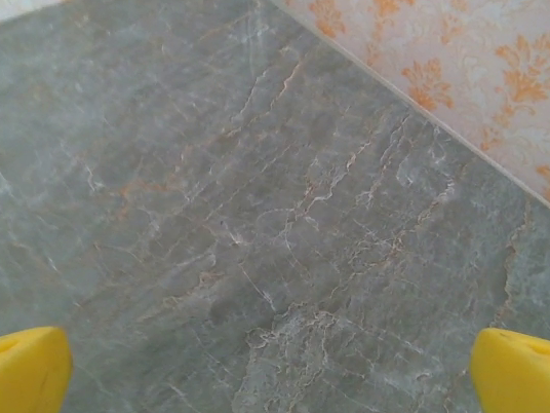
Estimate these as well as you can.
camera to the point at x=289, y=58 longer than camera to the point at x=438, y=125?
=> yes
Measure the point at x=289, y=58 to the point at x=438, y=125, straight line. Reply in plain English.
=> Taking depth into account, the point at x=289, y=58 and the point at x=438, y=125 are 13.3 centimeters apart.
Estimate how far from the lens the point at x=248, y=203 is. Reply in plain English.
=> From where the picture was taken, the point at x=248, y=203 is about 25.0 centimeters away.
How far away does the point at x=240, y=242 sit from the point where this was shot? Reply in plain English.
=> The distance from the camera to the point at x=240, y=242 is 23.4 centimeters.
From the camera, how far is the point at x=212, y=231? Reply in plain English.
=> The point at x=212, y=231 lies at roughly 23.9 centimeters from the camera.
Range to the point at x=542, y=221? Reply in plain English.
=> The estimated depth of the point at x=542, y=221 from the camera is 24.1 centimeters.
